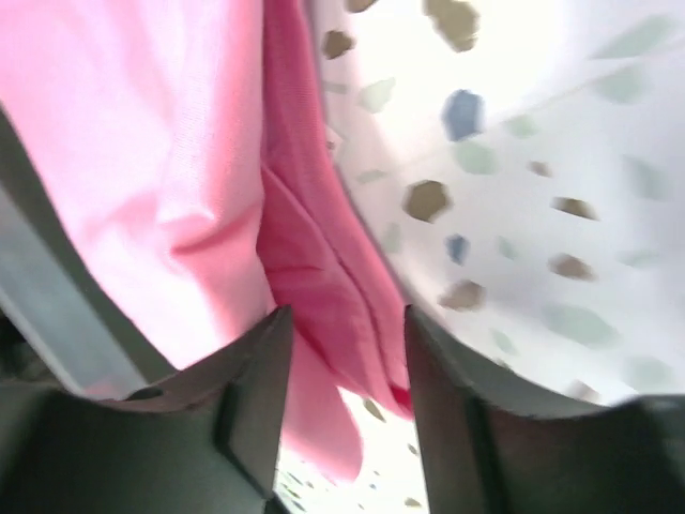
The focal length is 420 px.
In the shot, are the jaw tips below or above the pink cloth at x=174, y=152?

The jaw tips appear below the pink cloth at x=174, y=152 in the shot.

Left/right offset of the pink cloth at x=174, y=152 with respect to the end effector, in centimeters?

Measured left/right from the fingertips, the pink cloth at x=174, y=152 sits 4.7 cm to the left.

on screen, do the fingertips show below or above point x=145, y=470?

In the camera image, the fingertips are above point x=145, y=470.

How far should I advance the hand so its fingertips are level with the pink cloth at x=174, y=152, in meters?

In the gripper's forward direction, the gap from the tips to the pink cloth at x=174, y=152 measures 0.016 m.

